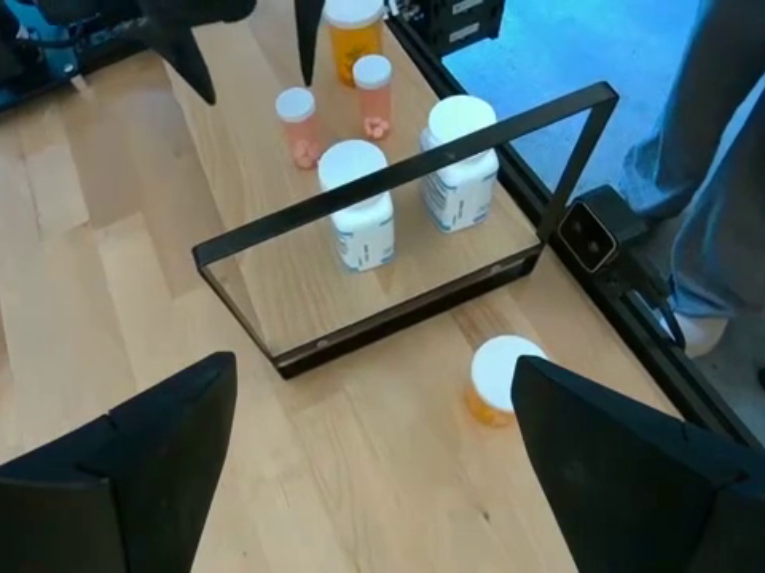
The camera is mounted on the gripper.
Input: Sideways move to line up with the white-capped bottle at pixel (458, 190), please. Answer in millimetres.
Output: right by 68 mm
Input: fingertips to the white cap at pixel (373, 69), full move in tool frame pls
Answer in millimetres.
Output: right by 19 mm, up by 79 mm, forward by 290 mm
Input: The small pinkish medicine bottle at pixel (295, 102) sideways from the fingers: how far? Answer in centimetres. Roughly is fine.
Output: left by 3 cm
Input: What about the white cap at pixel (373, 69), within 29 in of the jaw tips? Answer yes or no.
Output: yes
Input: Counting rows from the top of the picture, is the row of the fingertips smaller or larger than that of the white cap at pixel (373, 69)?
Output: larger
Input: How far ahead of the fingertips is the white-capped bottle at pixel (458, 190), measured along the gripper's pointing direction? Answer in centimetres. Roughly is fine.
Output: 22 cm
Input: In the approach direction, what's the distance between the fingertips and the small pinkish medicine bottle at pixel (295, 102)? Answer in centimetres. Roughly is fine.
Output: 28 cm
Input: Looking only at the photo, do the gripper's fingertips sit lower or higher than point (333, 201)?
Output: lower
